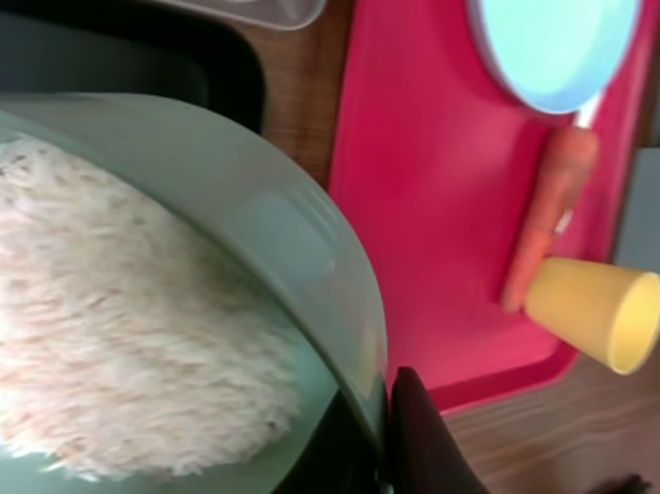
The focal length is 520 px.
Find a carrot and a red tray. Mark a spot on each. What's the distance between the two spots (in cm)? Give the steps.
Carrot: at (571, 145), depth ≈ 36.8 cm
Red tray: at (440, 137), depth ≈ 33.1 cm
Gap across the image ≈ 9.7 cm
Depth gap = 36.8 − 33.1 = 3.7 cm
Straight-line distance = √(gap across the image² + depth gap²) = √(9.7² + 3.7²) = 10.4 cm
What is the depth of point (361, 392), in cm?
7.1
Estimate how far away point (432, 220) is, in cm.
34.1
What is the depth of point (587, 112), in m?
0.413
